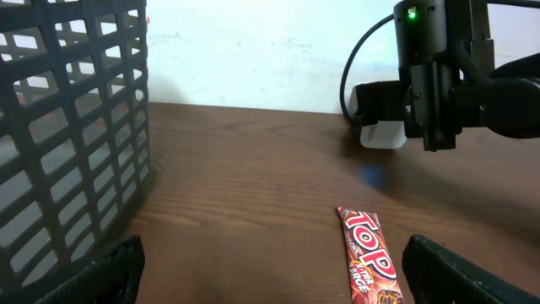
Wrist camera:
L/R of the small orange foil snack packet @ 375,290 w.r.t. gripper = right
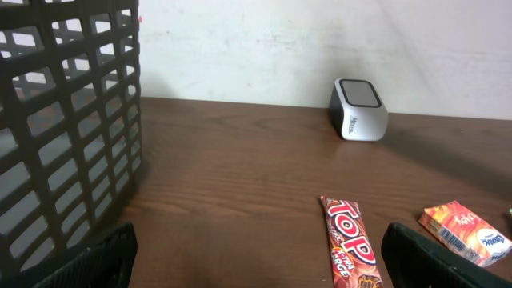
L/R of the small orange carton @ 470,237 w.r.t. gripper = right
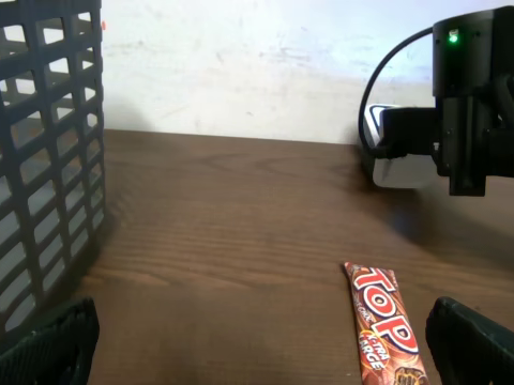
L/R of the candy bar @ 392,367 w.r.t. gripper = right
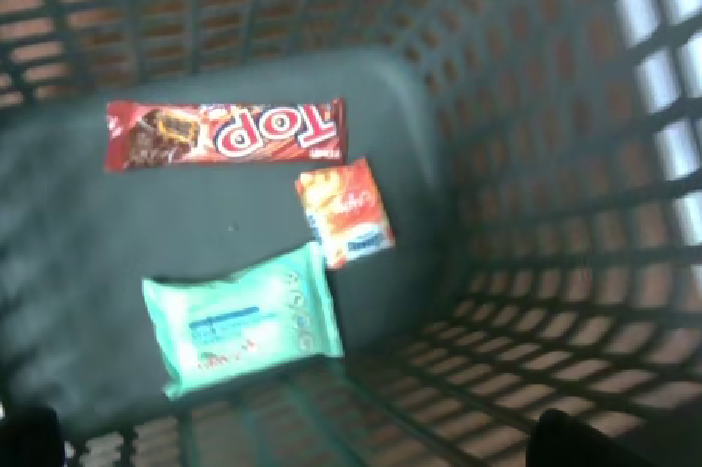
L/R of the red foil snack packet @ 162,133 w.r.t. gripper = left
